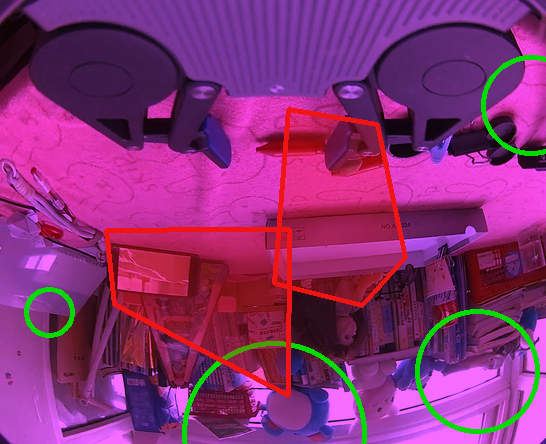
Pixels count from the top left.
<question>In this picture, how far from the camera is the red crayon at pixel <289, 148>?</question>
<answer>About 6.3 inches.</answer>
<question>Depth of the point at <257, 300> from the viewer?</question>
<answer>About 24.7 inches.</answer>
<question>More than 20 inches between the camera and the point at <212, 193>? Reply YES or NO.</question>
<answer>NO.</answer>
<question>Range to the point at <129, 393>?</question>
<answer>About 22.1 inches.</answer>
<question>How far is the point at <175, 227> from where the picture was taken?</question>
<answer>About 12.3 inches.</answer>
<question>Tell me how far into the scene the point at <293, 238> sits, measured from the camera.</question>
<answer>About 11.3 inches.</answer>
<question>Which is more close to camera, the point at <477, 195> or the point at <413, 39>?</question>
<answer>The point at <413, 39>.</answer>
